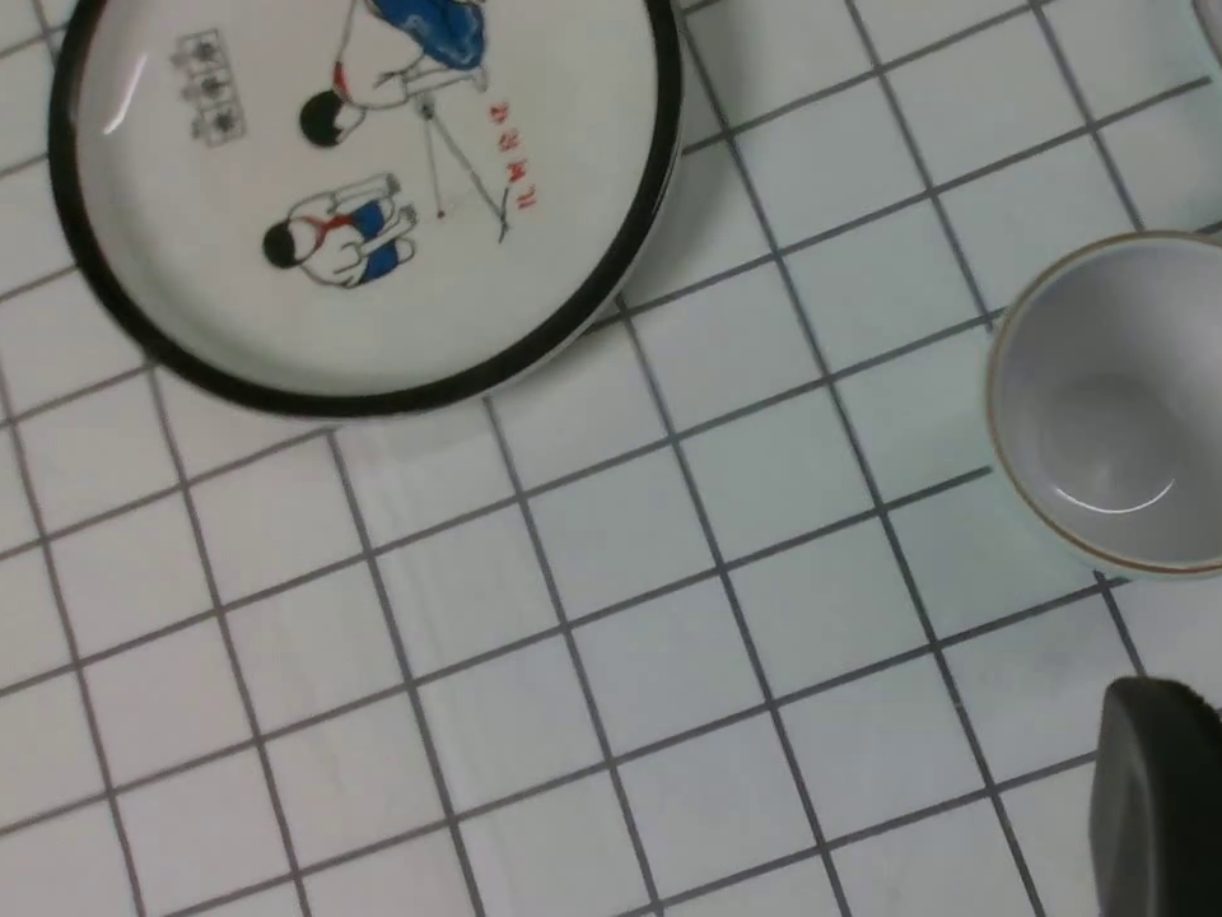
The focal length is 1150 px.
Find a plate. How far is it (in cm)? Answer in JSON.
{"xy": [359, 173], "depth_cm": 35.3}
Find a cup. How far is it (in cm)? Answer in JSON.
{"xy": [1169, 415], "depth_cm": 30.8}
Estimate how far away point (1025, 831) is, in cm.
31.0
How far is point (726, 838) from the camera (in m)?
0.32
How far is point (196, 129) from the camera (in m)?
0.35
